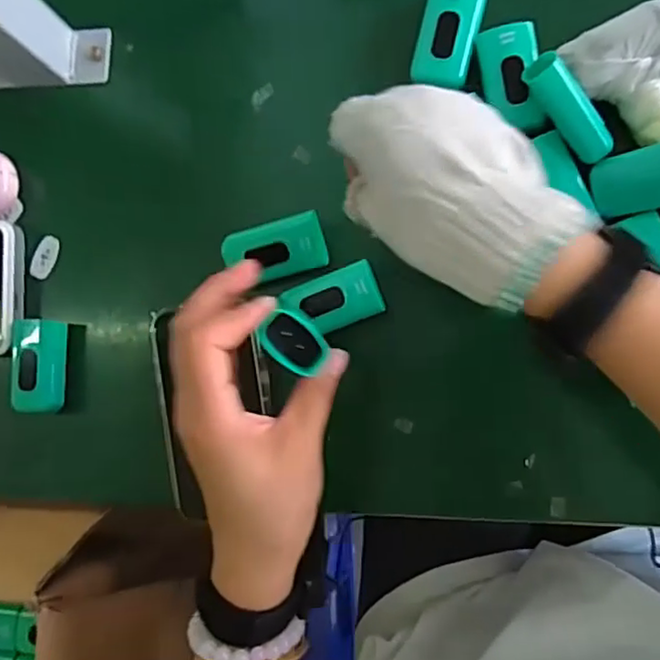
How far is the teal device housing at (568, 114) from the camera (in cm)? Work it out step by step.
Edge pixels: (534, 61), (604, 158)
True size ~ 7.1 cm
Size in the image = sqrt((604 - 534)**2 + (158 - 61)**2) = 120 px
Focal length ~ 610 px
Depth = focal length * true size / size in the image = 610 * 7.1 / 120 = 36.1 cm
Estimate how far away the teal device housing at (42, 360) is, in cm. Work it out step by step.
Edge pixels: (40, 319), (37, 413)
True size ~ 6.8 cm
Size in the image = sqrt((40 - 37)**2 + (413 - 319)**2) = 94 px
Depth = focal length * true size / size in the image = 610 * 6.8 / 94 = 44.1 cm
